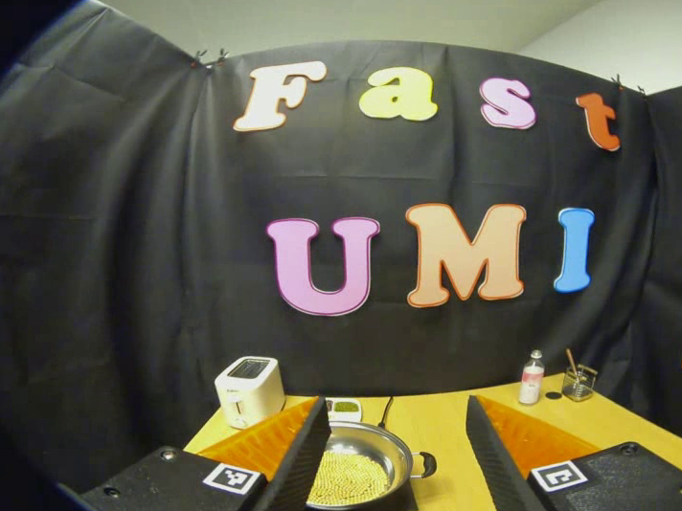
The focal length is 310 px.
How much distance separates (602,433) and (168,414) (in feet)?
4.02

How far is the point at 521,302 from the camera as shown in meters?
0.79

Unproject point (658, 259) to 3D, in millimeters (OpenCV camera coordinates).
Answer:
(1148, 7, 663)

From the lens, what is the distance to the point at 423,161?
787 mm

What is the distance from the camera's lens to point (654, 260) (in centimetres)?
68.1

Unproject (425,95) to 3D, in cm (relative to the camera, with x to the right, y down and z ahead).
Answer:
(23.2, -55.8, 78.6)

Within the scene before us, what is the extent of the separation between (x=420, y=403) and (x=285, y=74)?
4.139 ft

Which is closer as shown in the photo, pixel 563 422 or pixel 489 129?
pixel 563 422

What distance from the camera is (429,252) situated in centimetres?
78.6

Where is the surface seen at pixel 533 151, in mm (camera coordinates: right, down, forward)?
(559, -366, 738)

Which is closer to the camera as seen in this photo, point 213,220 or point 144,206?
point 144,206

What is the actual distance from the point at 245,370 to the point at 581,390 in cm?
95.0

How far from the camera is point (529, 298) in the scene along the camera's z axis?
78.3 centimetres

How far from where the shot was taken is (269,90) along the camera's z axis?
867mm

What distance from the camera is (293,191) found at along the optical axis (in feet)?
2.76

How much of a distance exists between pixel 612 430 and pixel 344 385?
0.81m

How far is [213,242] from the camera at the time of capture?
2.874 feet

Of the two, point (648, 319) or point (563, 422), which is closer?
point (563, 422)

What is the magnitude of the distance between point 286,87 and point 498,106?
680 mm

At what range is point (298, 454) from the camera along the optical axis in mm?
88

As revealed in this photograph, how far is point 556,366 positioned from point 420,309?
572 mm
